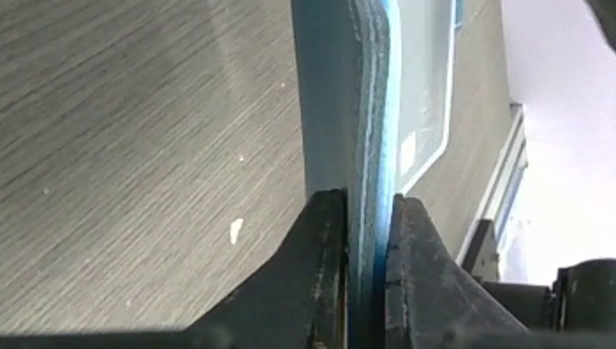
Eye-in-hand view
Could you work out the distance between pixel (539,127) and pixel (83,304) in cm? Round it. Format: JSON
=> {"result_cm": 68}
Need depth of pixel (257,111) from the camera. Answer in cm. Round it. Format: JSON
=> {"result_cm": 31}
Can you tell me which is farther away, pixel (539,127) or pixel (182,226)? Format: JSON
=> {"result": "pixel (539,127)"}
Relative to the camera, is pixel (171,284) farther off than pixel (414,39)? Format: JSON
=> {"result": true}
How far apart, point to point, are pixel (182,226) and pixel (16,275) in cm? Round it. Format: JSON
=> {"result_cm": 7}
Give the depth of pixel (16,275) relative to the camera. Answer in cm. Round it. Format: JSON
=> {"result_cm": 20}
Length of the straight line joining pixel (257,111) and pixel (171,284) in cm? Round it. Format: JSON
=> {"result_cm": 8}
